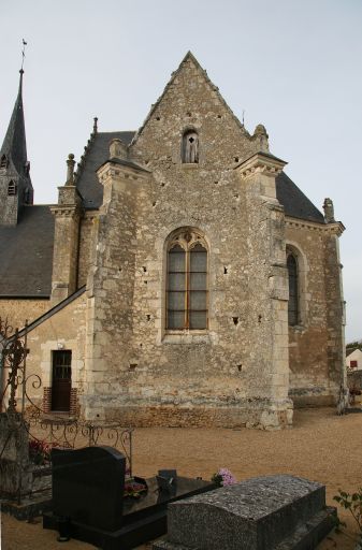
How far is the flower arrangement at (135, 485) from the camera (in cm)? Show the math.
Edges: (135, 475), (135, 498)
True size ~ 26.6 cm
Size in the image = 498 - 475 = 23 px
Focal length ~ 460 px
Distance from the camera = focal length * true size / size in the image = 460 * 26.6 / 23 = 532.0 cm
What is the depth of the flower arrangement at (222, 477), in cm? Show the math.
Edges: (211, 478), (235, 478)
True size ~ 30.7 cm
Size in the image = 235 - 211 = 24 px
Distance from the camera = focal length * true size / size in the image = 460 * 30.7 / 24 = 588.4 cm
